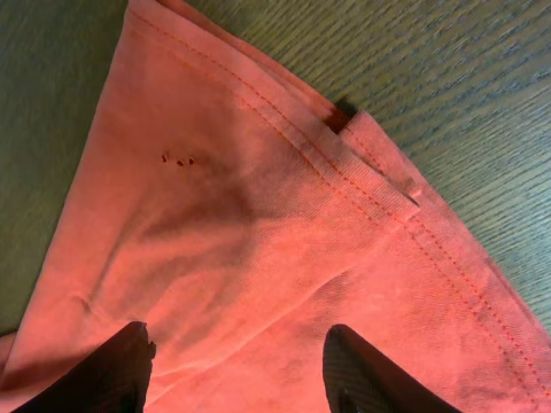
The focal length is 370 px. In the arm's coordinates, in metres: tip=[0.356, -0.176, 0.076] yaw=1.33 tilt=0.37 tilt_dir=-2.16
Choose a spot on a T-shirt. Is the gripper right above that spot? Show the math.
T-shirt: pixel (258, 230)
Where the gripper would land: (298, 233)
Error right in the picture ≈ -0.018 m
Error up in the picture ≈ -0.001 m
Picture right, in the arm's axes = (cos(yaw), sin(yaw)) = (cos(1.33), sin(1.33)) = (0.238, 0.971)
Picture up, in the arm's axes = (-sin(yaw), cos(yaw)) = (-0.971, 0.238)
Move = error right * picture right + error up * picture up = -0.018 * (0.238, 0.971) + (-0.001) * (-0.971, 0.238) = (-0.003, -0.018) m
New position = tip + move = (0.356, -0.176) + (-0.003, -0.018) = (0.353, -0.194) m
Distance to move = sqrt((-0.003)^2 + (-0.018)^2) = 0.018 m
Lined up (within 0.02 m)? 0.018 < 0.02, so yes
